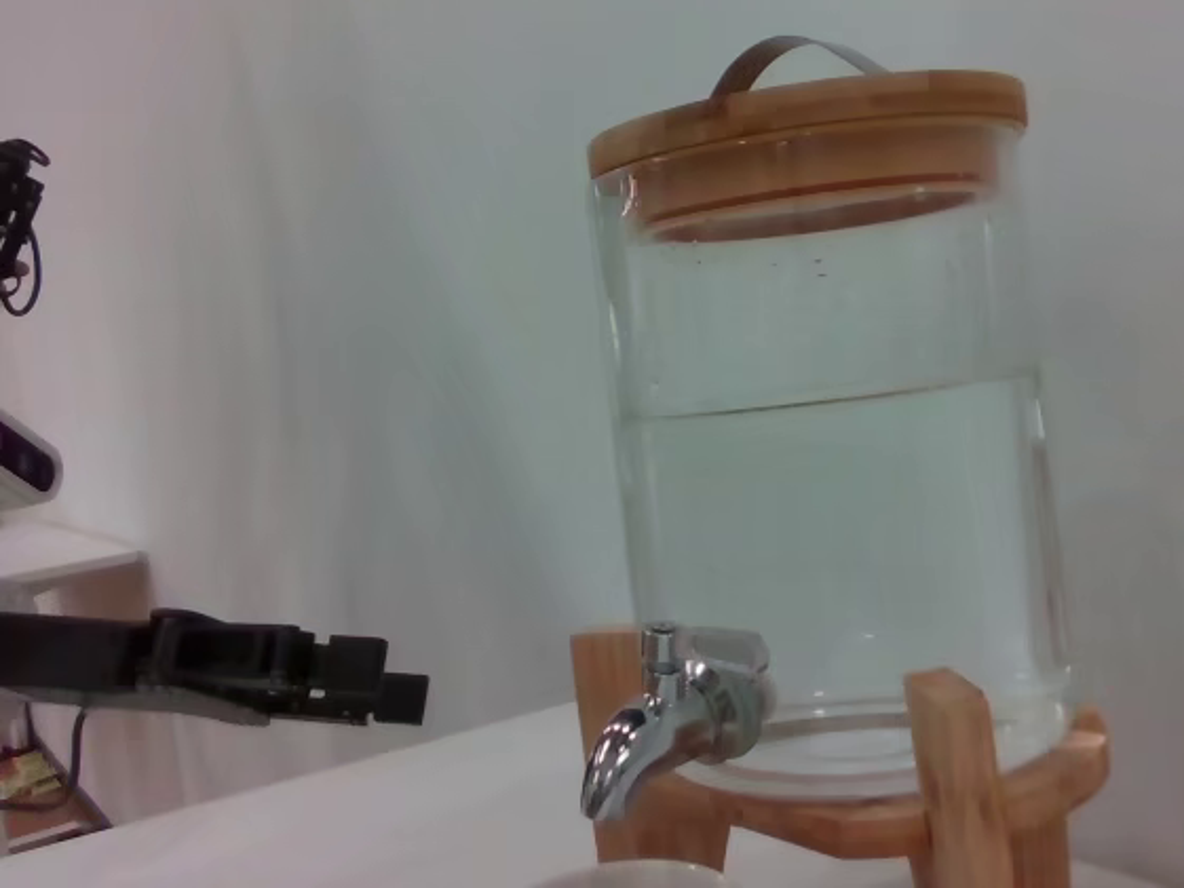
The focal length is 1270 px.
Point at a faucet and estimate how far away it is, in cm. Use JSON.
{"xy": [705, 703], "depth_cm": 40.5}
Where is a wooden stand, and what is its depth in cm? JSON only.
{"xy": [978, 825], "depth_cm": 36.6}
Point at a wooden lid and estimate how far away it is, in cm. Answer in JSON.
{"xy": [739, 112], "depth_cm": 39.2}
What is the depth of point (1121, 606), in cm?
55.7
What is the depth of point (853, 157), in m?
0.39
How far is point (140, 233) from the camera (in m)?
1.74
